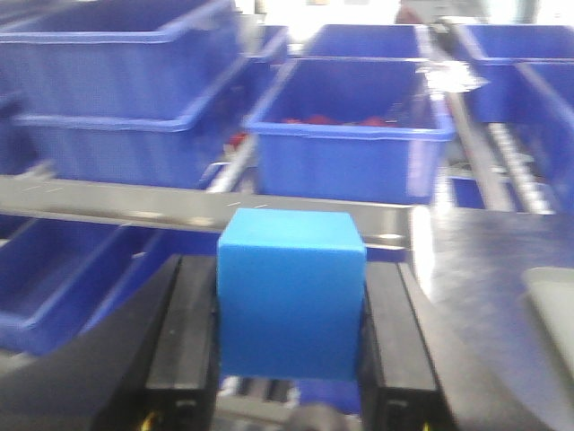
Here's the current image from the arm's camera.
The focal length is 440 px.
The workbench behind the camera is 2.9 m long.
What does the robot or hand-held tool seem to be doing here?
Gripping and moving an object

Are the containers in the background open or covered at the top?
The ones whose tops can be seen look open.

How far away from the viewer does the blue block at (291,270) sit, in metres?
0.103 meters

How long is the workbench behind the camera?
The workbench behind the camera is 2.9 m long.

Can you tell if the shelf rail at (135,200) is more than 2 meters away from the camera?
no

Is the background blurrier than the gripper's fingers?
Yes, it is

